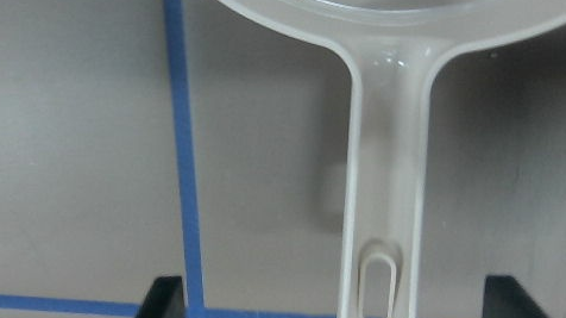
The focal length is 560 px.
Relative to the gripper, how far over to the left or right is the handle at (392, 72) in m?
For the handle at (392, 72): 0.026 metres to the right.

Does the TCP fall short of the handle at (392, 72) after 0.04 metres along its heading? (Y/N)
Y

Given the wrist camera frame, should the end effector be moved up or down to point directly at the handle at (392, 72)?
Needs to go up.

